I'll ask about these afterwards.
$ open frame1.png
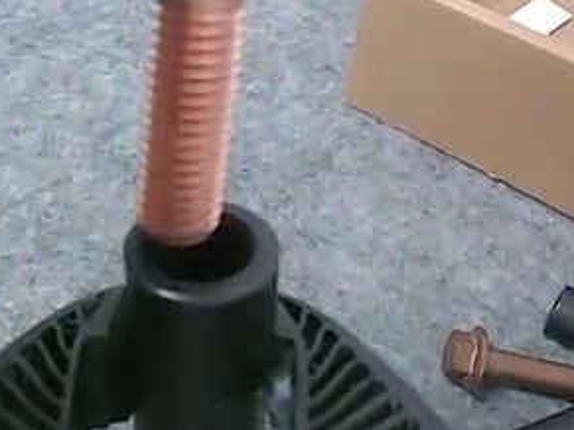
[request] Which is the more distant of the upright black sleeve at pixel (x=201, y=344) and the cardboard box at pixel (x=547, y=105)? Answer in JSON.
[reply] {"result": "cardboard box"}
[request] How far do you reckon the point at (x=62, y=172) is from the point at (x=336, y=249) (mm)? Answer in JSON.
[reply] {"result_mm": 106}
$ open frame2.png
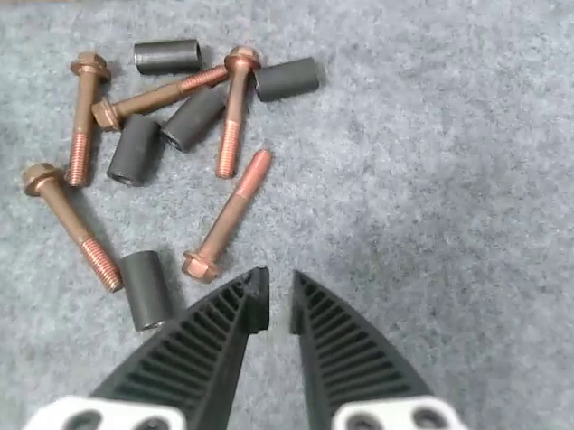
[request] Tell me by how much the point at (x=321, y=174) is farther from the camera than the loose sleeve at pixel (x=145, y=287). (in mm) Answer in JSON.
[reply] {"result_mm": 33}
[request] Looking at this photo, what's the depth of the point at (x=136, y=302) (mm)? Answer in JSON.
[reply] {"result_mm": 186}
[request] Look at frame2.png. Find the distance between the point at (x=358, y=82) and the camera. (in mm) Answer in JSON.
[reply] {"result_mm": 238}
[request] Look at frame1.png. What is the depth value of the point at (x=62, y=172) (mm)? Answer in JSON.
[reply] {"result_mm": 330}
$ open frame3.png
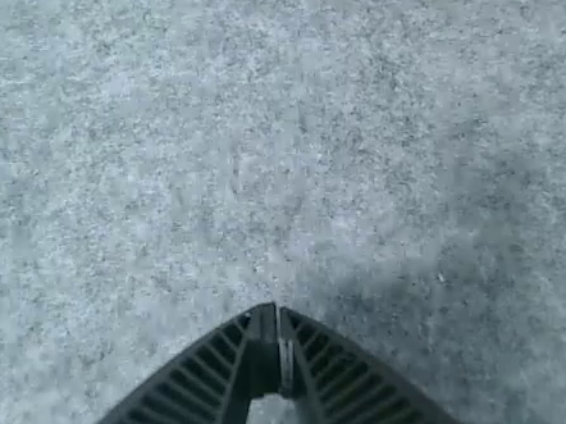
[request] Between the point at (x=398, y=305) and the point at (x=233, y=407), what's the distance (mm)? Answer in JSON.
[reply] {"result_mm": 79}
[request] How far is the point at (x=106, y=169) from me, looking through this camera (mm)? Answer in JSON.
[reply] {"result_mm": 201}
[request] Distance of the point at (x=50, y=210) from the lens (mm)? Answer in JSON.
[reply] {"result_mm": 197}
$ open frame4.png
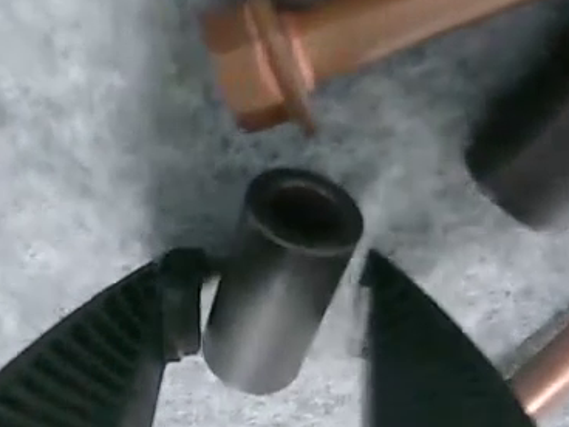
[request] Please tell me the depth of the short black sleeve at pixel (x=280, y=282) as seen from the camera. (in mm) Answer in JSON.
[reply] {"result_mm": 101}
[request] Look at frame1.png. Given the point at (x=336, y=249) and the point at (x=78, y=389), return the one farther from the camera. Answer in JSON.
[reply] {"result": "point at (x=336, y=249)"}
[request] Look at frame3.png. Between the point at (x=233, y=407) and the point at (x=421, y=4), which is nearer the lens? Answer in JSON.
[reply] {"result": "point at (x=233, y=407)"}
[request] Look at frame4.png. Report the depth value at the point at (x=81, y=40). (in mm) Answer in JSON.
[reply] {"result_mm": 91}
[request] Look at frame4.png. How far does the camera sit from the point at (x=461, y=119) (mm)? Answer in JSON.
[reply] {"result_mm": 105}
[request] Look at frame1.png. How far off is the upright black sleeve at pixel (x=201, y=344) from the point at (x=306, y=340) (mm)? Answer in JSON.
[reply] {"result_mm": 14}
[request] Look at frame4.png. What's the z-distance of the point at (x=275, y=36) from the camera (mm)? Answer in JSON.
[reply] {"result_mm": 76}
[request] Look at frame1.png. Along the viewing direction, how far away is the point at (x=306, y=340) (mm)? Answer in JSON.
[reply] {"result_mm": 114}
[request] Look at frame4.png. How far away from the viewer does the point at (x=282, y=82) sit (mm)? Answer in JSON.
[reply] {"result_mm": 79}
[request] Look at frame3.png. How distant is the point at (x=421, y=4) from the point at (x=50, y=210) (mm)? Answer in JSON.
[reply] {"result_mm": 152}
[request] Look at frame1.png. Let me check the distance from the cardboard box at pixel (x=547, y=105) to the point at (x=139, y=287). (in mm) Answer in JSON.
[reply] {"result_mm": 233}
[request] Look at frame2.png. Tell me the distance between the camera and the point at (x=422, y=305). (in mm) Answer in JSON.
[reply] {"result_mm": 201}
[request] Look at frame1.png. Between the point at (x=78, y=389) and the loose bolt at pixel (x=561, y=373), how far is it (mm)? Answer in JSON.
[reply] {"result_mm": 213}
